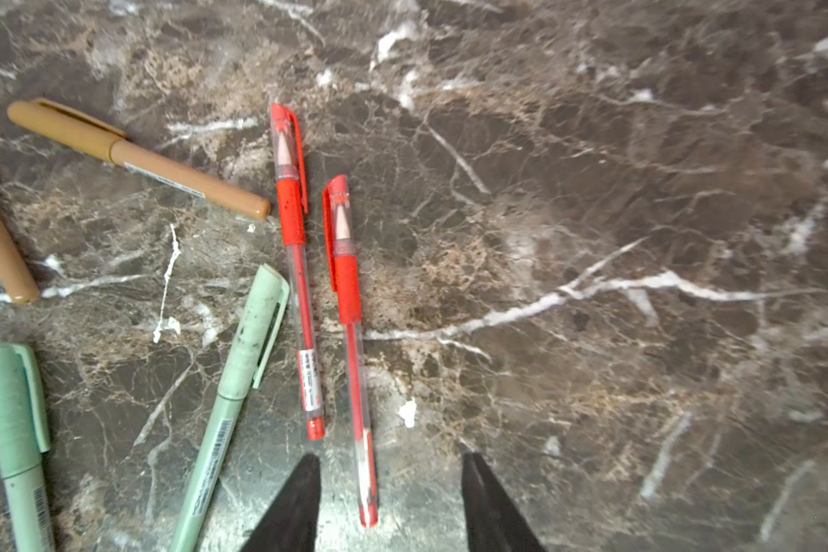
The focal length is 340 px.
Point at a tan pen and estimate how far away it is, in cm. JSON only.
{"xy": [38, 115], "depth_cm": 16.6}
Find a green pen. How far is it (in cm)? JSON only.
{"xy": [12, 379], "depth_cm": 15.9}
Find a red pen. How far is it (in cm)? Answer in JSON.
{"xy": [287, 138], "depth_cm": 16.5}
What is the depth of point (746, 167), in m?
0.16
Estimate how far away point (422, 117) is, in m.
0.17
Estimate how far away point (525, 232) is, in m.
0.17
